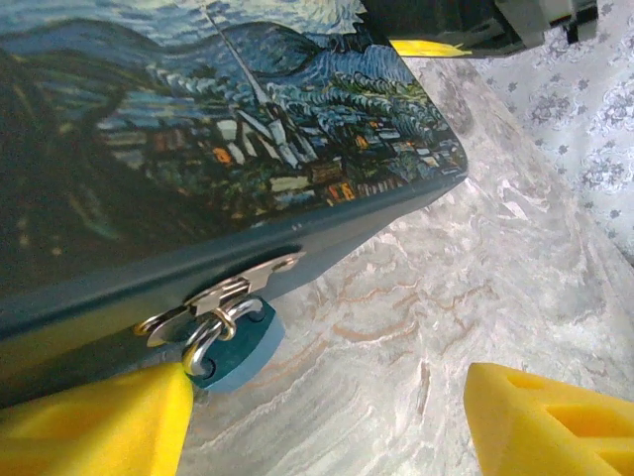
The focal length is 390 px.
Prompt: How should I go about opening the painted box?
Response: Unlock and remove the padlock first.

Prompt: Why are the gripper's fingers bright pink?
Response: They're yellow, not pink.

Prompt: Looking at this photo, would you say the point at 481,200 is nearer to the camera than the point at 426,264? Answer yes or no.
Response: no

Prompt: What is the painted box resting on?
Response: A pale, marble-patterned surface.

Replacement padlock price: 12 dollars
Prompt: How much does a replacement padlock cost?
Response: A replacement padlock costs 12 dollars.

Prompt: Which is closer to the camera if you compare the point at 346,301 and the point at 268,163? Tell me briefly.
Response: It looks like the point at 268,163 is nearer.

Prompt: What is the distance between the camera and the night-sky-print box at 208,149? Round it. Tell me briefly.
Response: About 6 cm.

